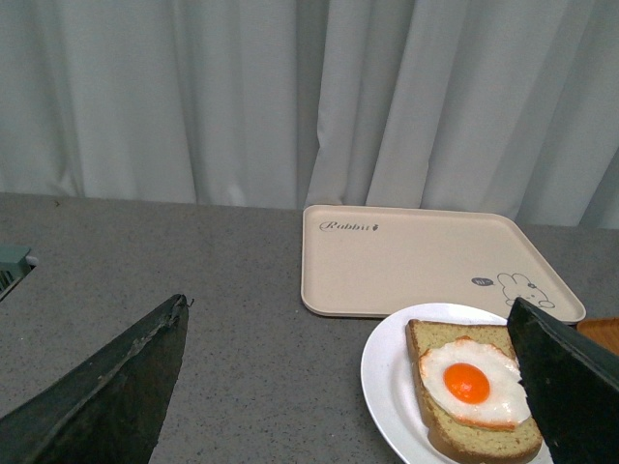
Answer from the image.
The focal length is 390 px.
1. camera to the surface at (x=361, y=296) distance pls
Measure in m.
Maybe 0.52 metres.
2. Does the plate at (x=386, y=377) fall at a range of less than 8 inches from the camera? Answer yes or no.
No.
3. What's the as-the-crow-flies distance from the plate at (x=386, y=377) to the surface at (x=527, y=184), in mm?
Somewhere around 509 millimetres.
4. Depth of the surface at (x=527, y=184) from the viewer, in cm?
Somewhere near 70 centimetres.
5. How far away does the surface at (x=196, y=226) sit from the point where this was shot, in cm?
About 64 centimetres.
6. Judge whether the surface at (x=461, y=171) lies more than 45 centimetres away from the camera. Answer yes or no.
Yes.
